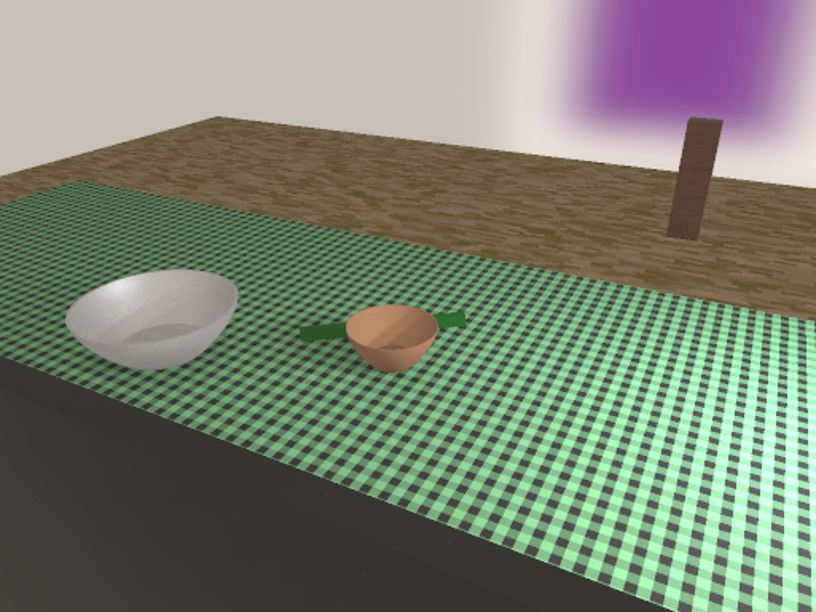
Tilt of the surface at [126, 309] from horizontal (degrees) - 51°
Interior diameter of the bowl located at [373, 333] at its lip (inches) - 4.8 in
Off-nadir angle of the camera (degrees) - 62°
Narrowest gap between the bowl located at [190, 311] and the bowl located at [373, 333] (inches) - 6.2 in
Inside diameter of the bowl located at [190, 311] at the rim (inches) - 8.6 in
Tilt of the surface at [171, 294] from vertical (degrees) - 36°
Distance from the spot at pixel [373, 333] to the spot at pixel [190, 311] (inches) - 11.5 in
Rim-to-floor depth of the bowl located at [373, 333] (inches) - 2.0 in
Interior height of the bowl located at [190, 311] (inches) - 2.6 in
